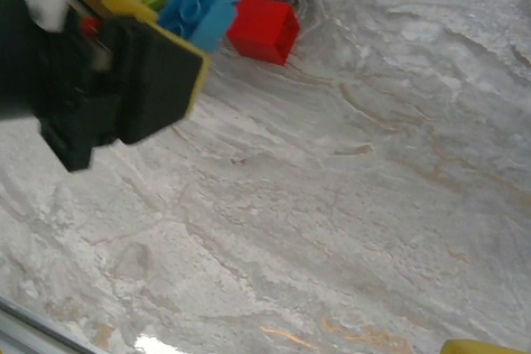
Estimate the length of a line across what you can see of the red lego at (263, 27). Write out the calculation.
Actual size ~ 4.1 cm
Opposite edges: (257, 59), (270, 0)
Apparent size = sqrt((270 - 257)**2 + (59 - 0)**2) = 60 px
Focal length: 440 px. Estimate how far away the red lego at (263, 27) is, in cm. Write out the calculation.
Distance = focal length * actual size / apparent size = 440 * 4.1 / 60 = 30.1 cm
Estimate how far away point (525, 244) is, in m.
0.25
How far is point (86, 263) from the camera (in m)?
0.36
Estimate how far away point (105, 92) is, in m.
0.19
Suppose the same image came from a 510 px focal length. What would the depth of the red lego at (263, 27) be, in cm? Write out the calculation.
Distance = focal length * actual size / apparent size = 510 * 4.1 / 60 = 34.9 cm
